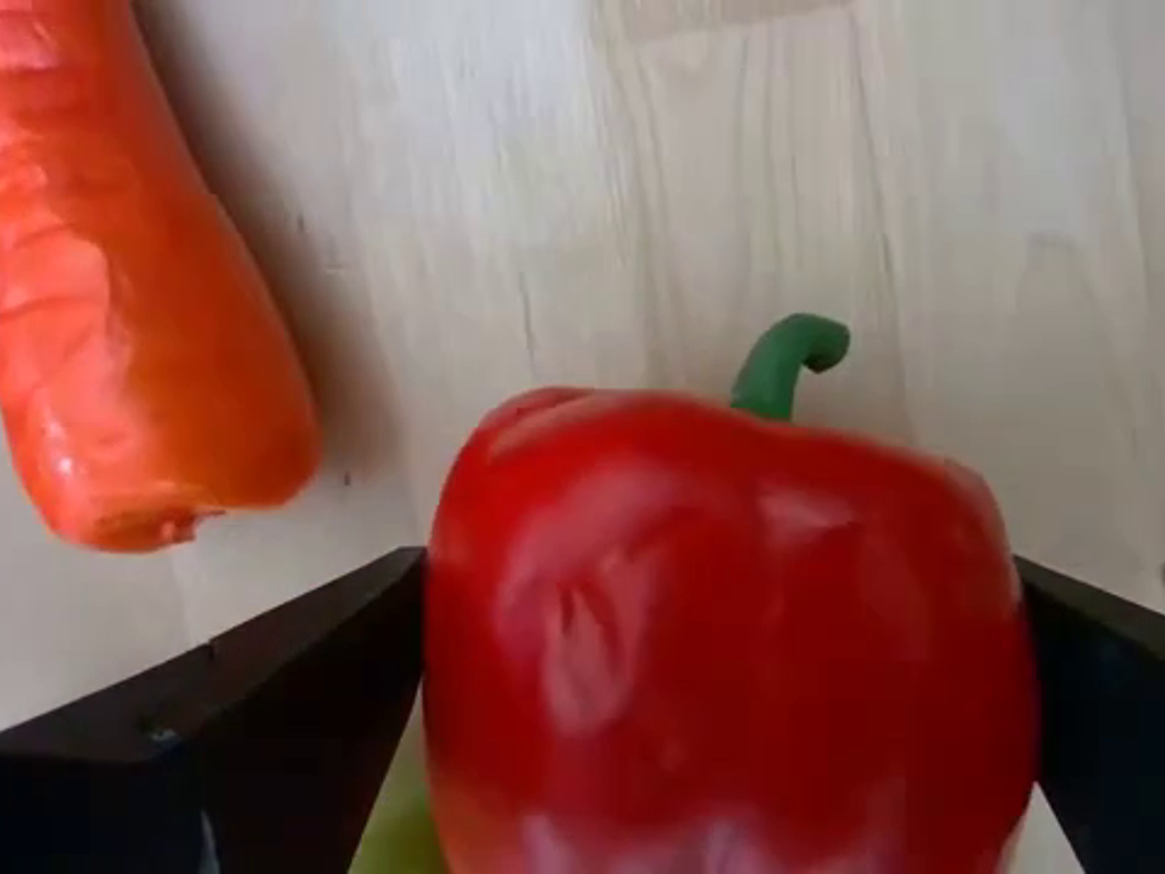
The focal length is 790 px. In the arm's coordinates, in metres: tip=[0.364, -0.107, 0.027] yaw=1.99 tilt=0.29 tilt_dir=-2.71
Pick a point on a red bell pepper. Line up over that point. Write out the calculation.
Red bell pepper: pixel (729, 637)
Where the gripper would land: (713, 582)
Gap right in the picture ≈ -0.002 m
Gap up in the picture ≈ 0.004 m
Picture right, in the arm's axes = (cos(yaw), sin(yaw)) = (cos(1.99), sin(1.99)) = (-0.407, 0.913)
Picture up, in the arm's axes = (-sin(yaw), cos(yaw)) = (-0.913, -0.407)
Move = gap right · picture right + gap up · picture up = -0.002 · (-0.407, 0.913) + 0.004 · (-0.913, -0.407) = (-0.003, -0.003) m
New position = tip + move = (0.364, -0.107) + (-0.003, -0.003) = (0.361, -0.110) m
Distance to move = √((-0.003)² + (-0.003)²) = 0.004 m
Lined up already (within 0.02 m)? 0.004 < 0.02, so yes
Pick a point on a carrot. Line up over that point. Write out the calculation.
Carrot: pixel (112, 280)
Where the gripper would land: (713, 582)
Gap right in the picture ≈ -0.084 m
Gap up in the picture ≈ 0.043 m
Picture right, in the arm's axes = (cos(yaw), sin(yaw)) = (cos(1.99), sin(1.99)) = (-0.407, 0.913)
Picture up, in the arm's axes = (-sin(yaw), cos(yaw)) = (-0.913, -0.407)
Move = gap right · picture right + gap up · picture up = -0.084 · (-0.407, 0.913) + 0.043 · (-0.913, -0.407) = (-0.005, -0.094) m
New position = tip + move = (0.364, -0.107) + (-0.005, -0.094) = (0.359, -0.201) m
Distance to move = √((-0.005)² + (-0.094)²) = 0.094 m
Lined up already (within 0.02 m)? 0.094 ≥ 0.02, so no
